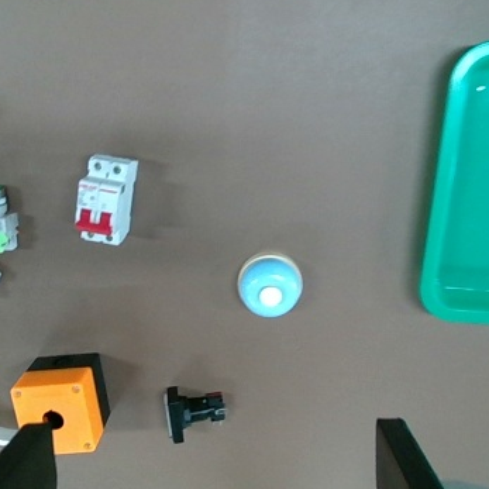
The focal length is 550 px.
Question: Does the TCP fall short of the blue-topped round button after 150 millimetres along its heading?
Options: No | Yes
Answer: Yes

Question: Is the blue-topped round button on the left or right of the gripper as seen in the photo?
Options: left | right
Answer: right

